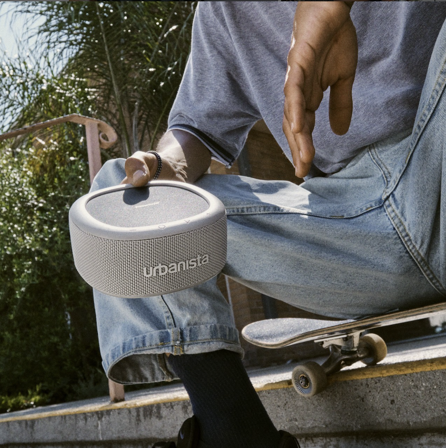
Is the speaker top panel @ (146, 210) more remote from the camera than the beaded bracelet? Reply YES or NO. NO
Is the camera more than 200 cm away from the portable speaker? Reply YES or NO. NO
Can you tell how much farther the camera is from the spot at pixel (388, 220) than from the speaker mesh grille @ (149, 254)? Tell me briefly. Approximately 27.6 cm.
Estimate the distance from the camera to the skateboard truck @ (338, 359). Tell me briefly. It's 140.0 cm away.
